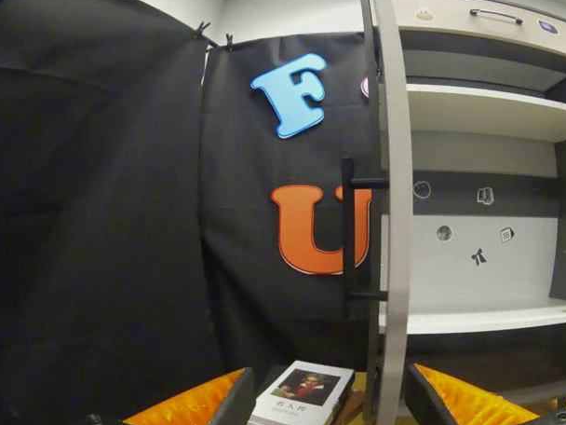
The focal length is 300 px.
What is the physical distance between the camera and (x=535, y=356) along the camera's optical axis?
1.530 ft

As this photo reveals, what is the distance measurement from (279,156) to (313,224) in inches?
9.84

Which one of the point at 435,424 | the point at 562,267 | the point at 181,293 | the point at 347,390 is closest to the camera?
the point at 435,424

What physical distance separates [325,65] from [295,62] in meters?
0.096

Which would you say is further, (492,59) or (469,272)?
(469,272)

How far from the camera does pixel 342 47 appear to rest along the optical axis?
2.738 ft

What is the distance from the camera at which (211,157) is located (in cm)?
90.4

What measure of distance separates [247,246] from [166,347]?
0.437 metres

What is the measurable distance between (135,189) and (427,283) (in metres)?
0.812

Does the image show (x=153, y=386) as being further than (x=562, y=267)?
Yes

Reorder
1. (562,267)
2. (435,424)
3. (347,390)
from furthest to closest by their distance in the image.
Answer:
1. (347,390)
2. (562,267)
3. (435,424)

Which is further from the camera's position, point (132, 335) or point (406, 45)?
point (132, 335)

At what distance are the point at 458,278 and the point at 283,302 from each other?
51.3 centimetres

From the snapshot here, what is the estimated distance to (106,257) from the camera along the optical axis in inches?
26.97

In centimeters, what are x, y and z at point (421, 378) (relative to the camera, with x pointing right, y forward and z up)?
(6.6, 11.5, -9.4)

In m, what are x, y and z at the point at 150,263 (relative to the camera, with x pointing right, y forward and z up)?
(-0.384, 0.780, -0.150)

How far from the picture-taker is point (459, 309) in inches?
22.85

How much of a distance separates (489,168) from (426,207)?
0.188 m

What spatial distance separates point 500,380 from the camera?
0.449m

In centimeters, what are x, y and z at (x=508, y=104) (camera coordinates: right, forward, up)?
(37.1, 37.3, 23.0)

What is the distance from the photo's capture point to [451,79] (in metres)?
0.588

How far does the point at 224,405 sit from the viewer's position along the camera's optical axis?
0.098m

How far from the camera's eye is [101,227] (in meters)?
0.682
